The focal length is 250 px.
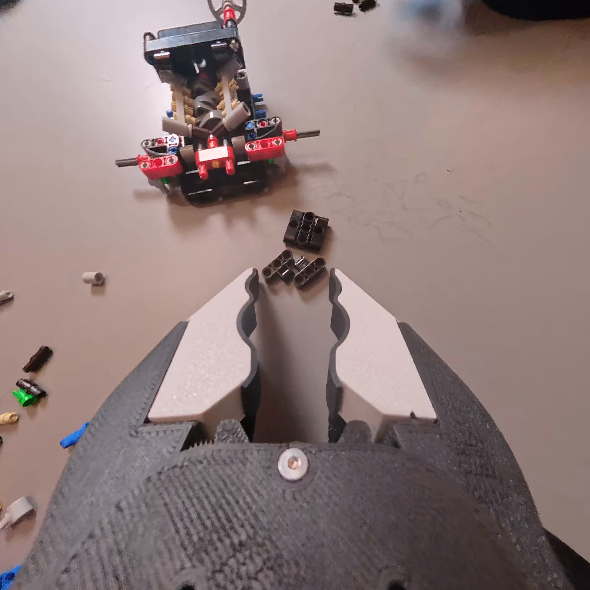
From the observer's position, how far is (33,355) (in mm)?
150

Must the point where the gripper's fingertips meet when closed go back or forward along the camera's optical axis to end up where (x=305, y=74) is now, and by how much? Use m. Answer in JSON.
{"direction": "forward", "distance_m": 0.040}

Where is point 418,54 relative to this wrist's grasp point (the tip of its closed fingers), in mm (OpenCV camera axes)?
(96, -173, 40)

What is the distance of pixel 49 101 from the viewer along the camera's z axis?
195 mm

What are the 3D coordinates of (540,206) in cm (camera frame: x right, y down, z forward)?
(16.0, -5.7, 16.1)

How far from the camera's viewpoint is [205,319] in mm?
95

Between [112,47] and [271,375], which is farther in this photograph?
[112,47]

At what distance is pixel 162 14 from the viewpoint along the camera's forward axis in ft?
0.70

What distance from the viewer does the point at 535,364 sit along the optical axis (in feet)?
0.46

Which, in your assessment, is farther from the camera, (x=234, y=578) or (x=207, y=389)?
(x=207, y=389)

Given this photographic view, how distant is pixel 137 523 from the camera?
42 mm

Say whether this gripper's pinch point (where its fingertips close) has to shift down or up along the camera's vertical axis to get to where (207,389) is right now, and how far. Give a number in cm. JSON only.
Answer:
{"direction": "down", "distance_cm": 4.1}

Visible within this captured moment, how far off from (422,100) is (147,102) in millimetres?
208

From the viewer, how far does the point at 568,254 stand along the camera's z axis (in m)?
0.15

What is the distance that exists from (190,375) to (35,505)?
5.92 inches

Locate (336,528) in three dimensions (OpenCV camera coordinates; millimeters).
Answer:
(7, 40, 42)

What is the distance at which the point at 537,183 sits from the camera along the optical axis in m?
0.17

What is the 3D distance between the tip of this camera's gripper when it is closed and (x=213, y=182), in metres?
0.08

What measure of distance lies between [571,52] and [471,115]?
0.10 m

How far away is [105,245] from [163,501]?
17.4 cm

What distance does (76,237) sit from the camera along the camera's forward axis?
16.8 centimetres

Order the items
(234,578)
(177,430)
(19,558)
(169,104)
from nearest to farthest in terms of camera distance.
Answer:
(234,578) → (177,430) → (19,558) → (169,104)

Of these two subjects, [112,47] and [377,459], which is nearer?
[377,459]

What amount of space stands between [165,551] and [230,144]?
0.580ft

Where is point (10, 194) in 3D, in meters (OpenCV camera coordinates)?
(-0.203, -0.072, 0.177)

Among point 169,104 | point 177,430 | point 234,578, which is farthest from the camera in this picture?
point 169,104
